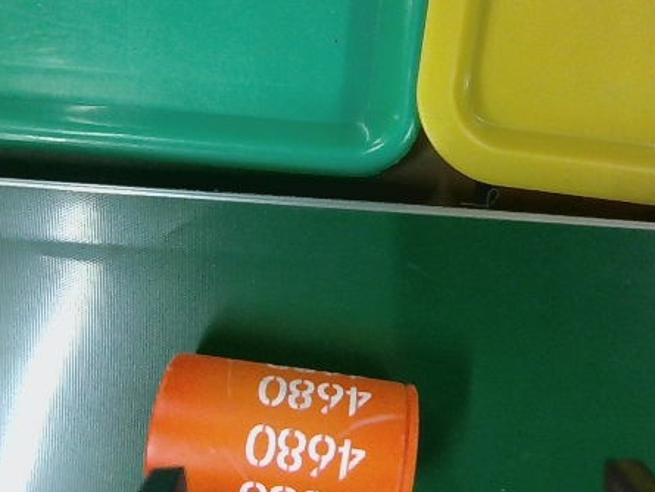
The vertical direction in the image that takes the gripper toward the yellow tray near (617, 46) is up.
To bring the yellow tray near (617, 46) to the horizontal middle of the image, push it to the left.
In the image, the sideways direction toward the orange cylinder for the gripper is left.
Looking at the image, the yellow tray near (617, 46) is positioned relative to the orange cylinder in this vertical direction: up.
